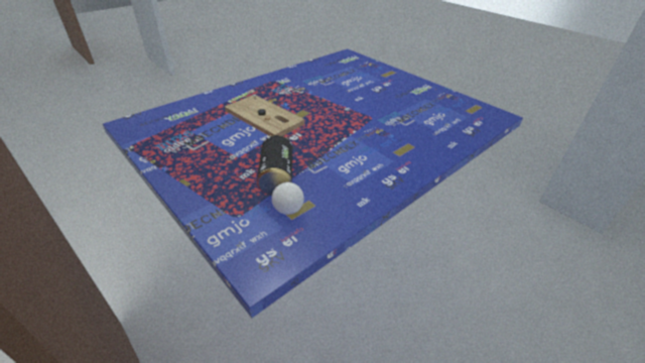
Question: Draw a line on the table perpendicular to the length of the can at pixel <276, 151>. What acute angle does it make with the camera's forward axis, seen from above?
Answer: about 87 deg

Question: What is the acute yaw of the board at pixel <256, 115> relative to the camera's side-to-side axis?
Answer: about 42 deg

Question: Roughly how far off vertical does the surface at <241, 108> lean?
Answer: about 89 deg

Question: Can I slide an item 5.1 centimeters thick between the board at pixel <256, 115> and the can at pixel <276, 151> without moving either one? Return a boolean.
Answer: true

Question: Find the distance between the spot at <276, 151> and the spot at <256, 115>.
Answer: about 24.8 centimeters

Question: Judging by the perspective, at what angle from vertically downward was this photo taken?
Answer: about 50 deg

